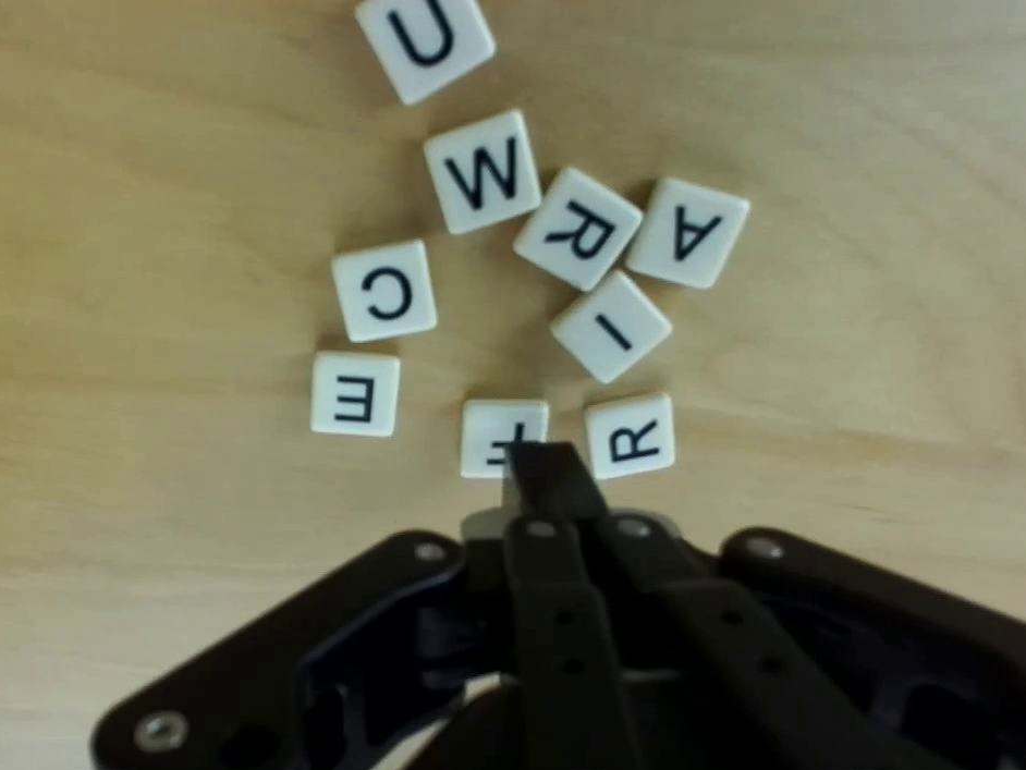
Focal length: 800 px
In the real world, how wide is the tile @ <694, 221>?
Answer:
1.8 centimetres
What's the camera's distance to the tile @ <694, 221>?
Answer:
15.5 centimetres
